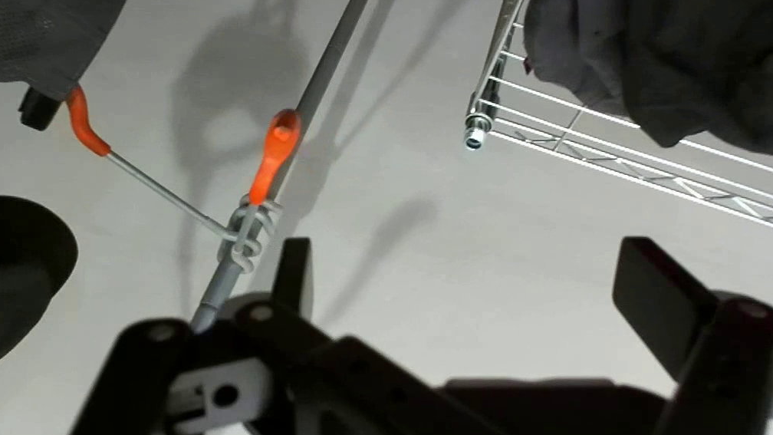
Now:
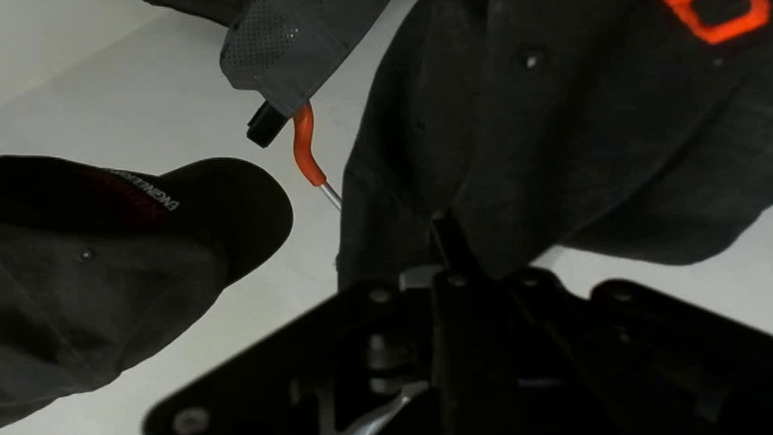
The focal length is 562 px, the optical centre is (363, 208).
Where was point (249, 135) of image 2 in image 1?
[24, 121]
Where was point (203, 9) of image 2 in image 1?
out of view
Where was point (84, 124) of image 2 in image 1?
out of view
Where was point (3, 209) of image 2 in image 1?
out of view
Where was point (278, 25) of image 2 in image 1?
[30, 18]
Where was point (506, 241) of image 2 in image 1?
moved
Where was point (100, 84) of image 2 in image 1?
out of view
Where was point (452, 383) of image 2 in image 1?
on the gripper
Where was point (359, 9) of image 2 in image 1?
out of view
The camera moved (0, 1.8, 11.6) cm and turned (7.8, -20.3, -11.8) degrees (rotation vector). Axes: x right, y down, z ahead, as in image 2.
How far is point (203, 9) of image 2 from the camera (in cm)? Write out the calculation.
Match in image 1: out of view, so can't triangulate
Depth by eye ≈ 123.1 cm
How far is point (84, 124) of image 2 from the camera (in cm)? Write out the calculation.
Match in image 1: out of view, so can't triangulate
Depth by eye ≈ 123.7 cm
